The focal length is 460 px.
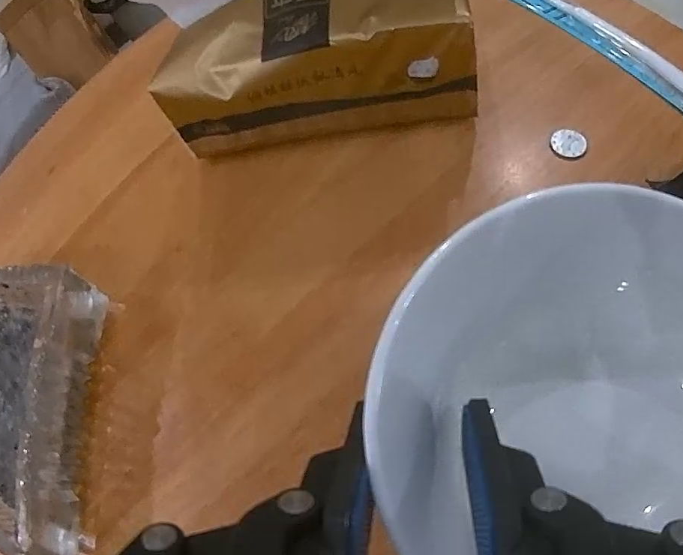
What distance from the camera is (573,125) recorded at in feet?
0.66

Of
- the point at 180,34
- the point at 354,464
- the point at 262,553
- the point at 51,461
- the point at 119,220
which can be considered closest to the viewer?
the point at 262,553

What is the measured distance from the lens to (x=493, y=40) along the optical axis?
24.0 cm

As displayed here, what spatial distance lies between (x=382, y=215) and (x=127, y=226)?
0.16 metres

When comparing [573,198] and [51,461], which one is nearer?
[573,198]

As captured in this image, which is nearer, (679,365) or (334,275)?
(679,365)

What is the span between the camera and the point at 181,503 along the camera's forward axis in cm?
18.0

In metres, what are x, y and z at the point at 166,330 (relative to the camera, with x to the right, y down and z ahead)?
(-0.088, 0.025, 0.217)

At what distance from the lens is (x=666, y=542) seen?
5.1 cm

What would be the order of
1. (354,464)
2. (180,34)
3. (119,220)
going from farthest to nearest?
(119,220) → (180,34) → (354,464)

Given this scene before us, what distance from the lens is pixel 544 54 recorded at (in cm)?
22.6

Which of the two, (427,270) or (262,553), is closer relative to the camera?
(262,553)

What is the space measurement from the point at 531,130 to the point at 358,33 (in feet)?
0.32

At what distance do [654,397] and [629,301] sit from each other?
0.03m

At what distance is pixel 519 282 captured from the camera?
4.70 inches

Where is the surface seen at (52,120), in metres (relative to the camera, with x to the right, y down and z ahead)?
(-0.274, -0.144, 0.348)

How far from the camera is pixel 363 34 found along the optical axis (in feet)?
0.57

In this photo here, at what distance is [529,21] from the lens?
0.791 ft

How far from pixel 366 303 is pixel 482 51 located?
0.543ft

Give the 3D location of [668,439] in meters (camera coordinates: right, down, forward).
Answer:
(0.099, 0.051, 0.109)

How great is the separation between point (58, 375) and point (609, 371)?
0.23m

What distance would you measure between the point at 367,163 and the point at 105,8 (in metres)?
1.12

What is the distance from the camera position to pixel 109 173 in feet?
0.92
